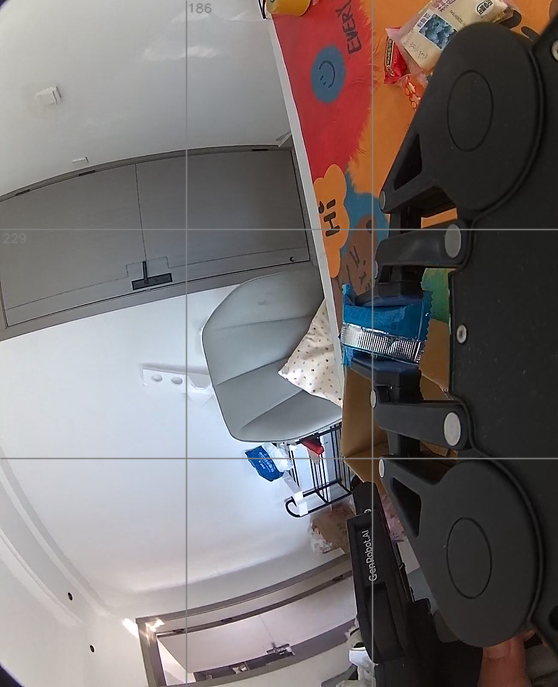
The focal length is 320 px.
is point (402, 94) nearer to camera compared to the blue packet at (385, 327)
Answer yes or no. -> no
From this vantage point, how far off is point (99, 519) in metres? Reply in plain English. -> It's about 1.68m away.
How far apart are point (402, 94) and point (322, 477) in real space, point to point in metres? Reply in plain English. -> Roughly 2.39m in a straight line.
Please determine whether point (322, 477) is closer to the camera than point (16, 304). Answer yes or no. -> no
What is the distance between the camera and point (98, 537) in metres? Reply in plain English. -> About 1.67m from the camera.
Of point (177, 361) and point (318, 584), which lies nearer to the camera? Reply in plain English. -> Point (177, 361), by the look of it.
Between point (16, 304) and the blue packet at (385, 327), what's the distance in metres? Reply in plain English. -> Estimated: 2.04m.
